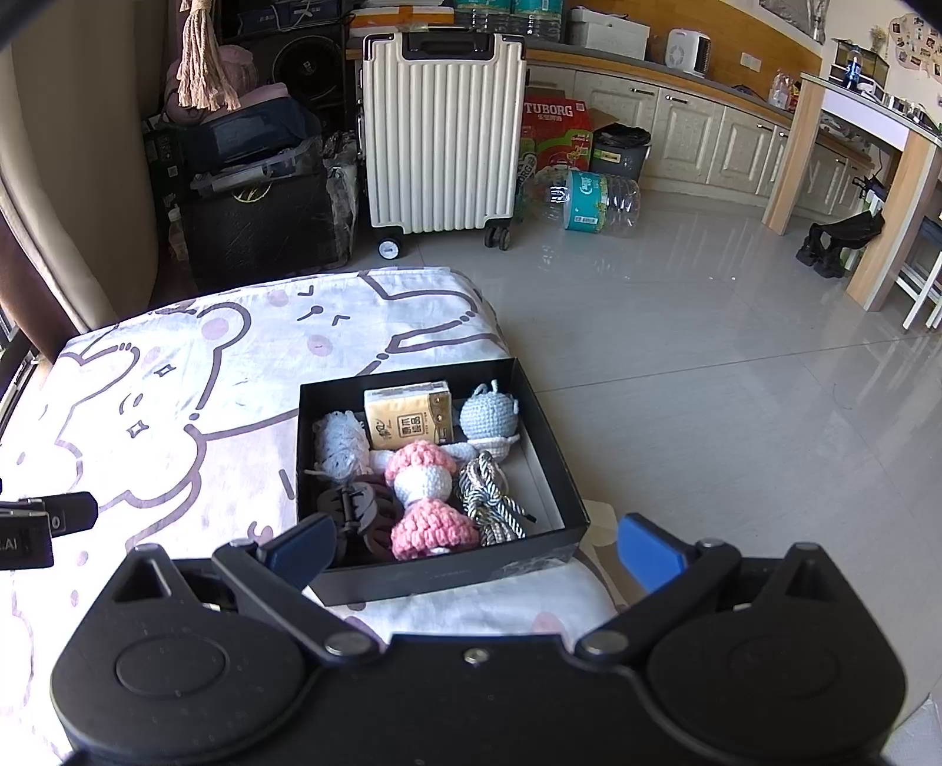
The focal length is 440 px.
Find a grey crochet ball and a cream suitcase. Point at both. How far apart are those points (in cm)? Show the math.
Grey crochet ball: at (488, 413), depth ~ 37.6 cm
Cream suitcase: at (443, 94), depth ~ 74.4 cm
Difference across the image ~ 66.4 cm
Depth difference = 74.4 - 37.6 = 36.8 cm
Distance = sqrt(difference across the image**2 + depth difference**2) = sqrt(66.4**2 + 36.8**2) = 75.9 cm
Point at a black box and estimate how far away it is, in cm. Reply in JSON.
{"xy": [537, 474], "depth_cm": 38.0}
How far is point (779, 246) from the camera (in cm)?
134.8
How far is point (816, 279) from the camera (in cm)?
120.3
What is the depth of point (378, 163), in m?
0.834
